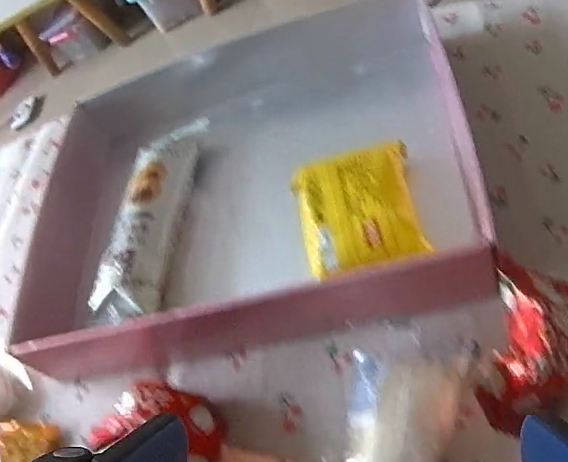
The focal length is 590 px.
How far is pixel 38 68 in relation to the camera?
143.8cm

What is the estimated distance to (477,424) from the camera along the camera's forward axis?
0.226m

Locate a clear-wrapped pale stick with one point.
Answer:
(401, 444)

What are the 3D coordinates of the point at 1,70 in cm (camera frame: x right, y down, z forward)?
(-76.4, -43.6, 143.4)

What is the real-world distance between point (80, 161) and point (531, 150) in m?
0.293

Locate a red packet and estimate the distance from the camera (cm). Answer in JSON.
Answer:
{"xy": [536, 345], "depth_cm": 20.2}

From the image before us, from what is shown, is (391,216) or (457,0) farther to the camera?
(457,0)

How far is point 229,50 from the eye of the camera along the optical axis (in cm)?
38.0

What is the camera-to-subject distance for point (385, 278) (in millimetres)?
237

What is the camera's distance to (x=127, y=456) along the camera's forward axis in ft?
0.348

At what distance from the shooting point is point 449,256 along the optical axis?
0.740 feet

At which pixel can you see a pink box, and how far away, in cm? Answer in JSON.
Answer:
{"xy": [275, 313], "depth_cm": 26.0}

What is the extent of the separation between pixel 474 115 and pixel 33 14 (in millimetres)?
1227

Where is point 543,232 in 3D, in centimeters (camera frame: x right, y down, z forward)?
(12.2, -0.1, 26.3)

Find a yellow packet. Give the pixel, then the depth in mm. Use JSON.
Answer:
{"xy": [357, 205], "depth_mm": 284}

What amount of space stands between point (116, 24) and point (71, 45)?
0.418 feet

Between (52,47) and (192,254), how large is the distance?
1.178 metres

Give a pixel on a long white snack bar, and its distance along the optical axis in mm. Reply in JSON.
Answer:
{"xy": [152, 225], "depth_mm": 328}

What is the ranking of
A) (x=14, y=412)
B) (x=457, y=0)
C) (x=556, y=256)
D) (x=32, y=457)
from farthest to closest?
(x=457, y=0) → (x=14, y=412) → (x=32, y=457) → (x=556, y=256)

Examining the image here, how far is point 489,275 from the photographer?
23.7 cm

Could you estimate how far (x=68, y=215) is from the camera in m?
0.376

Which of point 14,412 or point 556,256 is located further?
point 14,412
